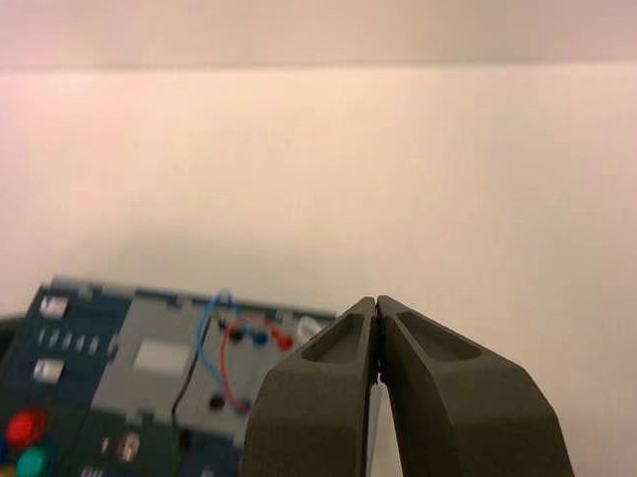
How much further away from here is the point at x=83, y=53 than the point at x=538, y=325 (cm)? A rough figure will do. Something like 32 cm.
Depth difference? the point at x=464, y=143 vs. the point at x=165, y=370. I need it in cm. A rough figure will do. Approximately 12 cm.
How far away does the point at x=186, y=56 sit from the point where this was shot (cm)? A rough figure will do. About 67 cm from the camera.
the depth at the point at x=172, y=169 (cm)? A rough figure will do. Its depth is about 60 cm.
